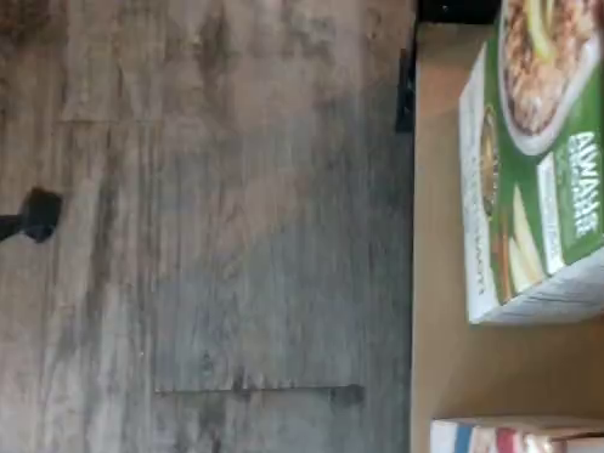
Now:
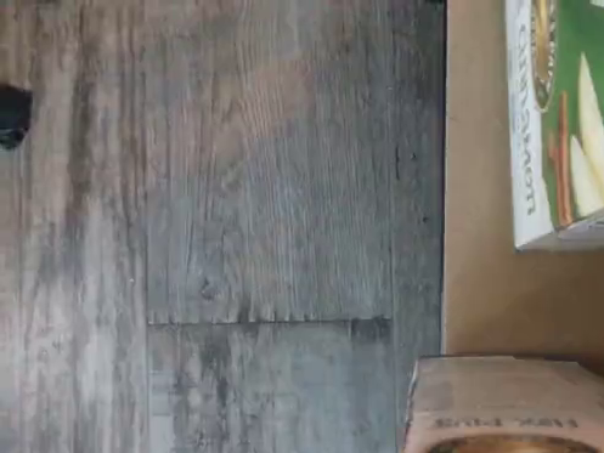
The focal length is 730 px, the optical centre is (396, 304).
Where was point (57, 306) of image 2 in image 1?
[74, 377]
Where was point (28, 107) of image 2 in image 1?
[58, 208]
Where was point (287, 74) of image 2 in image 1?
[281, 185]
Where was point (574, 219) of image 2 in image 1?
[512, 295]
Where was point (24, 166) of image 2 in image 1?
[52, 257]
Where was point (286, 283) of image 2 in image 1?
[275, 357]
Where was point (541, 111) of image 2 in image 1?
[488, 219]
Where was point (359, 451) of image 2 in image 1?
out of view
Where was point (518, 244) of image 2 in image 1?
[472, 319]
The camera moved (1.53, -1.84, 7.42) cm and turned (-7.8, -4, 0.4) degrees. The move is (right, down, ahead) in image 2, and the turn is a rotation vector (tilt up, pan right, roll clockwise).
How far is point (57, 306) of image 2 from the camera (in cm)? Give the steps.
In image 1: (74, 377)
Lens distortion: small
Corrected for the turn = (74, 377) rotated by (7.8, 4, -0.4) degrees = (135, 279)
Shift in x = 135 − 57 = 78 px
Pixels from centre = 135 − 396 = -261 px
Depth = (focal length × move right − pixels from centre × move ahead) ÷ shift = (730 × 1.53 − (-261) × 7.42) ÷ 78 = (1116.9 − (-1936.62)) ÷ 78 = 3053.52 ÷ 78 = 39.1 cm
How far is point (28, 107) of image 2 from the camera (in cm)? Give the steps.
In image 1: (58, 208)
Lens distortion: small
Corrected for the turn = (58, 208) rotated by (7.8, 4, -0.4) degrees = (109, 111)
Shift in x = 109 − 28 = 81 px
Pixels from centre = 109 − 396 = -287 px
Depth = (focal length × move right − pixels from centre × move ahead) ÷ shift = (730 × 1.53 − (-287) × 7.42) ÷ 81 = (1116.9 − (-2129.54)) ÷ 81 = 3246.44 ÷ 81 = 40.1 cm
